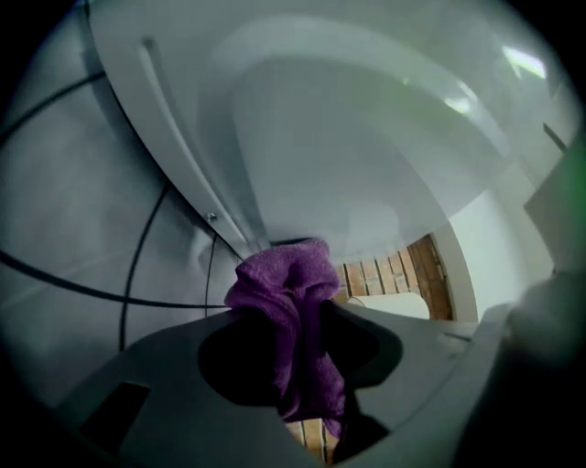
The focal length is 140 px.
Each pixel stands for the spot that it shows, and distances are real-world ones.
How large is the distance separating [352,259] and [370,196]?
0.121 meters

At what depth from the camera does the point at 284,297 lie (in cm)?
8.1

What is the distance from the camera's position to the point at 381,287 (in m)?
0.389

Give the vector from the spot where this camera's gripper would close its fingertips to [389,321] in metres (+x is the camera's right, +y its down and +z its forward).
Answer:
(0.036, -0.012, -0.060)

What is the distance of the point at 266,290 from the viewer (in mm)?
78

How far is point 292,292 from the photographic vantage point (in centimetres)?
8.3

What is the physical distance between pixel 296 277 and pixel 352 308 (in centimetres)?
4.0

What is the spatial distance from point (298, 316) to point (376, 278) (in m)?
0.426

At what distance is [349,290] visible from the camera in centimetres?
38.3

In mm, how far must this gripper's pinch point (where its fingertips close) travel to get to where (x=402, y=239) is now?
150

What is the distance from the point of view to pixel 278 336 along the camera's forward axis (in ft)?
0.251

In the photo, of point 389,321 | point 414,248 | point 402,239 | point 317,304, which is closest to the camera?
point 389,321

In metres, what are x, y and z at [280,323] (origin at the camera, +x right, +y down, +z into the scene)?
(-0.009, 0.056, 0.076)

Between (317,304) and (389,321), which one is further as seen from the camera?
(317,304)

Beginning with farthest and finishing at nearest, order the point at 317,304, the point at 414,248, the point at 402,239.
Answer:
the point at 414,248, the point at 402,239, the point at 317,304

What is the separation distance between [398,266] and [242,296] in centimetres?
54.0

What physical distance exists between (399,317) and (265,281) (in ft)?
0.244

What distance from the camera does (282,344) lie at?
0.248ft

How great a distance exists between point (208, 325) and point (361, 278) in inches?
17.38

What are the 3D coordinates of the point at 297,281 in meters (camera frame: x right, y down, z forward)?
(0.001, 0.032, 0.086)

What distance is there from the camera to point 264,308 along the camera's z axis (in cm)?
7.6

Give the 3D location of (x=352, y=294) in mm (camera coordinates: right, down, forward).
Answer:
(169, 186, 377)

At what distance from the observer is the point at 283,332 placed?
2.99 inches

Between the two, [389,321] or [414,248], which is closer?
[389,321]

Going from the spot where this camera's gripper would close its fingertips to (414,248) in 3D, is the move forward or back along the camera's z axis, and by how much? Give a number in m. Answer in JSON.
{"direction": "forward", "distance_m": 0.351}
